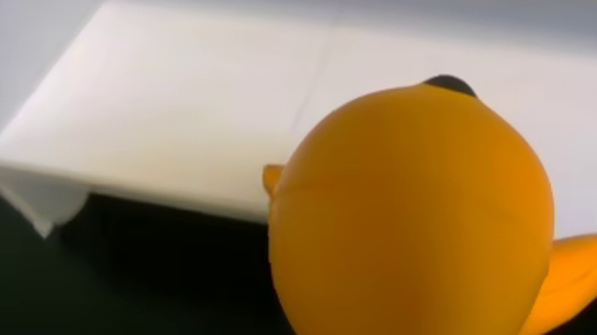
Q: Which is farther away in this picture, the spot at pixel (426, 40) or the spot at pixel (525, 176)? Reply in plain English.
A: The spot at pixel (426, 40) is more distant.
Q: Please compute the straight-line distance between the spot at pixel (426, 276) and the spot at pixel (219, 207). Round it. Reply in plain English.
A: Somewhere around 0.21m.
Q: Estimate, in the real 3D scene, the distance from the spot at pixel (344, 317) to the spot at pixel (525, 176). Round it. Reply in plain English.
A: Just about 0.03m.
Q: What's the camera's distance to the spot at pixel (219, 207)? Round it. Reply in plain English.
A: Depth: 0.27m.
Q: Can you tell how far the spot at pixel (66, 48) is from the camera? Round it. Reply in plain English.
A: I'd say 0.36m.
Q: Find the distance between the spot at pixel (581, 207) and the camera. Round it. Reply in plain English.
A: I'd estimate 0.24m.
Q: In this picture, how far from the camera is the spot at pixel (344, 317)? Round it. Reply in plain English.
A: The spot at pixel (344, 317) sits about 0.07m away.
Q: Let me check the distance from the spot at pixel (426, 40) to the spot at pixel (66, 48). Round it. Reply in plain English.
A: My estimate is 0.23m.
